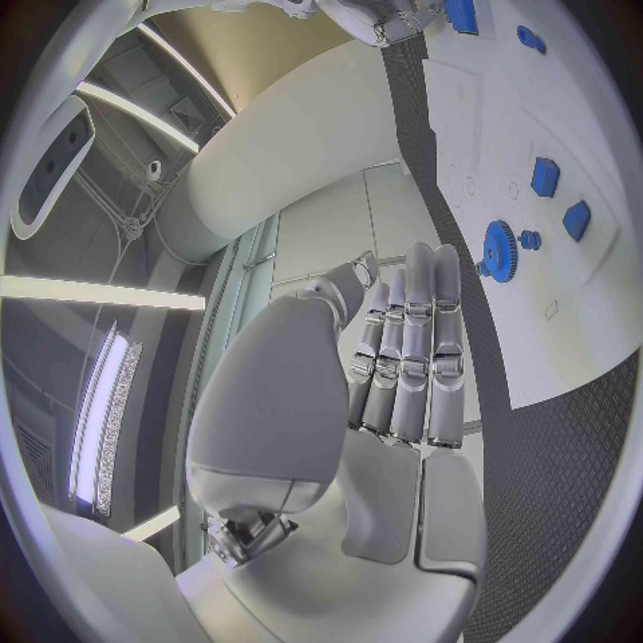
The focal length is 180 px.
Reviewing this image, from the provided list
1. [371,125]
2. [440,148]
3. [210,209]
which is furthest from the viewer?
[210,209]

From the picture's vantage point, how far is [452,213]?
294 millimetres

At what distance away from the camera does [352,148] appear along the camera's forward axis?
3.381 ft

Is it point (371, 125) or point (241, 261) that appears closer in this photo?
point (371, 125)

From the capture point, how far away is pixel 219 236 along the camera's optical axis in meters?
1.48

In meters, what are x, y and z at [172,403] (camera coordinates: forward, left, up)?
(1.087, 1.222, -0.518)

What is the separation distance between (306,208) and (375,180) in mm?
694

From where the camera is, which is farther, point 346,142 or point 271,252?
point 271,252

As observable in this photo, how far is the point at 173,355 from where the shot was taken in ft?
4.02

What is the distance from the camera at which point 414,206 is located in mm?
1211

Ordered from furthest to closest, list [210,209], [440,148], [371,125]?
[210,209] > [371,125] > [440,148]

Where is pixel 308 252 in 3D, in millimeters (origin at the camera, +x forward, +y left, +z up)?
(1412, 131, 457)

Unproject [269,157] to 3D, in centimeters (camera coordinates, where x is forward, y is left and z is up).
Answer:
(104.6, 39.0, 94.2)

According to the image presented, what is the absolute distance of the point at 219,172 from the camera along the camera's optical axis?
1.06 m

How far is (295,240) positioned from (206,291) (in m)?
0.87

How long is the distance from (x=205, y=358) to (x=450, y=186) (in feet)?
5.16

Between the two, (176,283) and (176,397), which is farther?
(176,283)

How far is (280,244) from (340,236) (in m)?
0.57

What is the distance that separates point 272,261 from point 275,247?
0.13 meters

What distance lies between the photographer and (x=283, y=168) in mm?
1116

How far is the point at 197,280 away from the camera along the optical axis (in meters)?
1.60

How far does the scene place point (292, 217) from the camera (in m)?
1.63

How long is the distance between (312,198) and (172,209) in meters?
1.35
